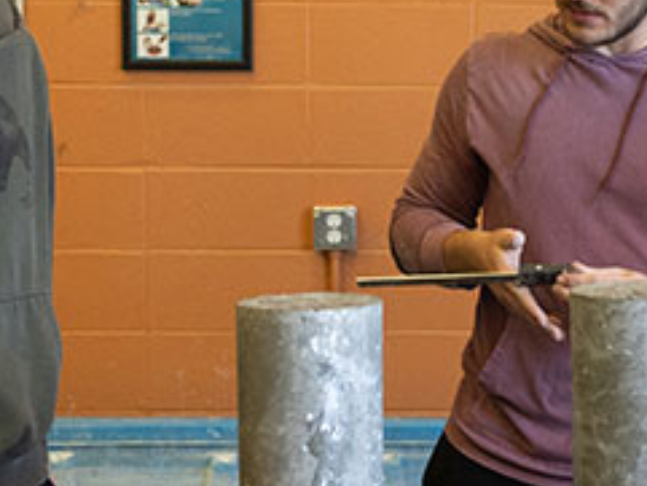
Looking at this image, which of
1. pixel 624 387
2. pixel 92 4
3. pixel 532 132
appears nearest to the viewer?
pixel 624 387

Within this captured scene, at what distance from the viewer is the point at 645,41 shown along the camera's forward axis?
7.08 feet

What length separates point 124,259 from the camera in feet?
13.0

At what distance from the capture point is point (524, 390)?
2108 mm

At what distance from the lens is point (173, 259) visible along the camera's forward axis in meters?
3.97

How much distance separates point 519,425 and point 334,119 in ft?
6.19

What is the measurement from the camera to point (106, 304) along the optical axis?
3989mm

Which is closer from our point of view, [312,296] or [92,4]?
[312,296]

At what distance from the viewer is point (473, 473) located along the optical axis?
213cm

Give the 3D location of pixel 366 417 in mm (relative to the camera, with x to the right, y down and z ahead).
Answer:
(41, 162, 1567)

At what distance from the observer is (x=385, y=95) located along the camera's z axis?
3.88 meters

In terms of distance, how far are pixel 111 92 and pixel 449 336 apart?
0.96 m

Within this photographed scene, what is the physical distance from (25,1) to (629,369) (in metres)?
2.61

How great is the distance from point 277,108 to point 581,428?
2.38 m

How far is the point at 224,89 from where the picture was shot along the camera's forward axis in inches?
154

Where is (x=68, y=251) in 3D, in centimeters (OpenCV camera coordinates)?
(-58, 2, 398)

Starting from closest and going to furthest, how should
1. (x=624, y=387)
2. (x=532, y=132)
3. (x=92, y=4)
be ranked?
1. (x=624, y=387)
2. (x=532, y=132)
3. (x=92, y=4)

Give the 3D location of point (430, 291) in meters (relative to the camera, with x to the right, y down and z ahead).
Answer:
(0.25, 0.11, 3.91)

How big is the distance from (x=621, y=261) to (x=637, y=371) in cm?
55

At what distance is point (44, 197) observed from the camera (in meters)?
2.32

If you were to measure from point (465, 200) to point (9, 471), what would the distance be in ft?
2.27

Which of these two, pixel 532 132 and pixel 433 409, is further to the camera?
pixel 433 409

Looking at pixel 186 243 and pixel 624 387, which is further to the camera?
pixel 186 243
